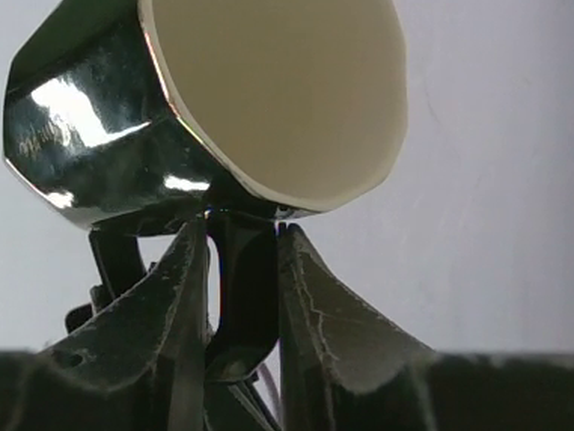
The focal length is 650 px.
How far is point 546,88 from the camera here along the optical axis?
2.180 ft

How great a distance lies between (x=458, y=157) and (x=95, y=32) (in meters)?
0.575

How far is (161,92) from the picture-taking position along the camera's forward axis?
12.6 centimetres

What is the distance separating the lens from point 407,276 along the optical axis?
668 mm

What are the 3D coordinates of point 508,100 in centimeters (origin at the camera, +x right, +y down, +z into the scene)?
(22.4, -11.8, 66.8)

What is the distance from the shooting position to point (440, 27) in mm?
681

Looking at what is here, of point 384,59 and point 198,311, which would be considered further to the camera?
point 384,59

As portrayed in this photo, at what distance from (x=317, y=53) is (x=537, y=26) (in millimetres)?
585

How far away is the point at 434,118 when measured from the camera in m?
0.675

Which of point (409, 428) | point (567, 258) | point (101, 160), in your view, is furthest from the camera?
point (567, 258)

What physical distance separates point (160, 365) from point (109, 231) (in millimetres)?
112

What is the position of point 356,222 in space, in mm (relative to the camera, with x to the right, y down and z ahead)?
(70, 6, 677)

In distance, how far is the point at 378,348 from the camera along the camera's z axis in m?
0.079

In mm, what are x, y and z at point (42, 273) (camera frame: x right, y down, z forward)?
(-270, 64, 710)

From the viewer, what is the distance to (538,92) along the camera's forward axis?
665mm

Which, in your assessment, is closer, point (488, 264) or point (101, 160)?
point (101, 160)

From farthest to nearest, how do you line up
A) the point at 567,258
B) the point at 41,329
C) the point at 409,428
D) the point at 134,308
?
the point at 41,329 → the point at 567,258 → the point at 134,308 → the point at 409,428

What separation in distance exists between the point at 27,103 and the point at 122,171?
39 mm

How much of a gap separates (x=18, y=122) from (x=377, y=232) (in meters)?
0.532

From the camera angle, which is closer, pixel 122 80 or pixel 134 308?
pixel 134 308

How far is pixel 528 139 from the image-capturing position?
663mm

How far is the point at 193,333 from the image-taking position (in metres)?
0.085

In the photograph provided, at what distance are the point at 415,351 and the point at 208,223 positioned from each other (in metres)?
0.070
